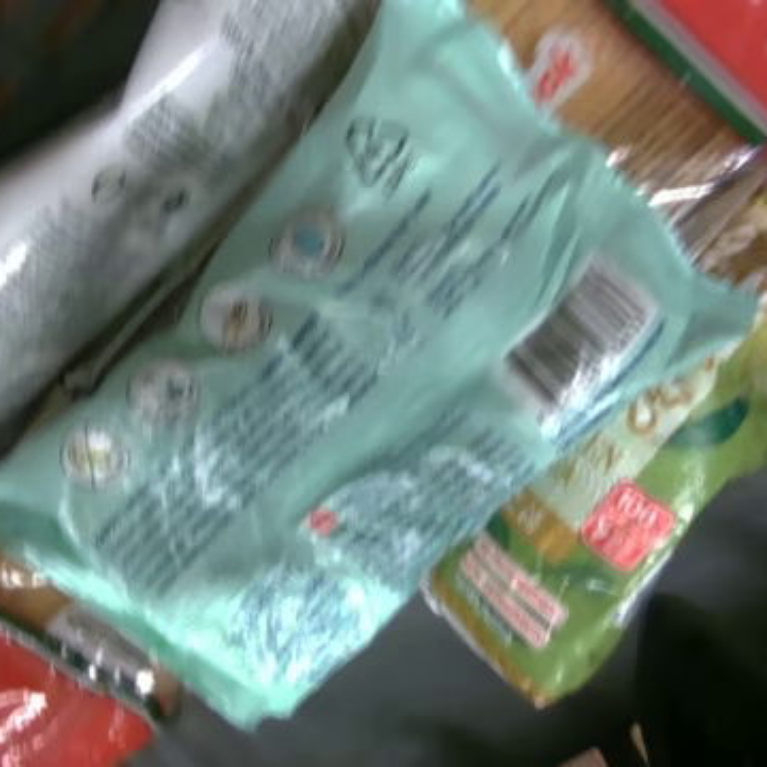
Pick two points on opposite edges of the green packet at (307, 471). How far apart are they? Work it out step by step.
Real span ≈ 12.5 cm
Edges: (154, 653), (585, 142)
Span in the image = √((585 - 154)² + (653 - 142)²) = 668 px
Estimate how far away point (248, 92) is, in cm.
12.5
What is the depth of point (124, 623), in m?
0.138
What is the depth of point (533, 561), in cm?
14.3
